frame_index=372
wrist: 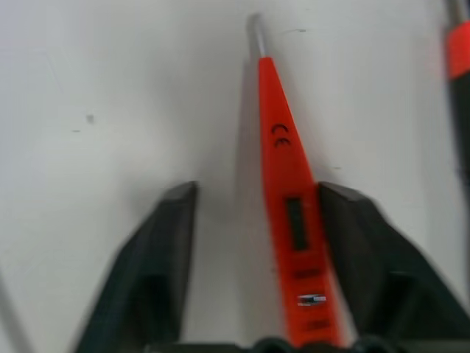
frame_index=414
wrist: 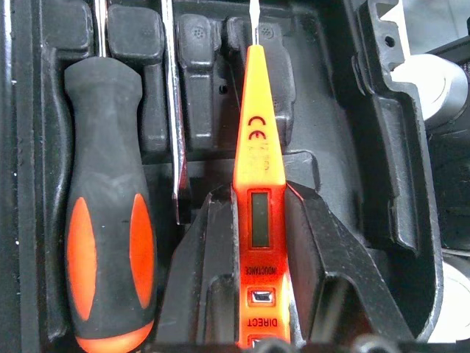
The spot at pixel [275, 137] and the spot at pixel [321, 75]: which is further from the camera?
The spot at pixel [321, 75]
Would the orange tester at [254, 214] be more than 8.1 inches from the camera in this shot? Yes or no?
No
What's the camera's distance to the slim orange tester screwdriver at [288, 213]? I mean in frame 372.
3.7 inches
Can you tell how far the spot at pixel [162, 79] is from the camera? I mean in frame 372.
4.0 inches
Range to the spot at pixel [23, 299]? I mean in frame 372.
3.8 inches
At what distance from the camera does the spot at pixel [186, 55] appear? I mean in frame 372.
4.0 inches
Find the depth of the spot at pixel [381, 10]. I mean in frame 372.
4.2 inches
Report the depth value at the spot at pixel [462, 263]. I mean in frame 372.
4.0 inches
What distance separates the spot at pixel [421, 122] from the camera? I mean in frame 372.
4.1 inches
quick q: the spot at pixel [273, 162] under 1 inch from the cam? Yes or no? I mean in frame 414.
No
